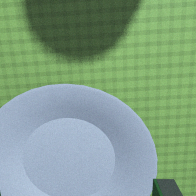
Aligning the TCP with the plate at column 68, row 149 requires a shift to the left.
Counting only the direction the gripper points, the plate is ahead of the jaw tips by 0.06 m.
